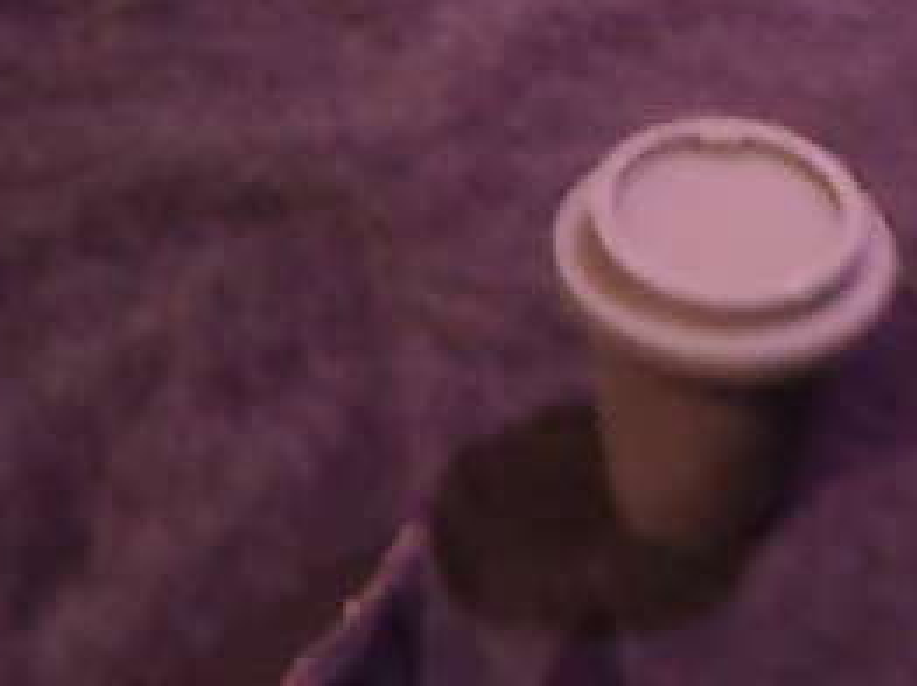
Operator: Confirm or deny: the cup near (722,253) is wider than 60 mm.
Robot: No.
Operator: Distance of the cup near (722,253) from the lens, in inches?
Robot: It's roughly 6.4 in from the lens.
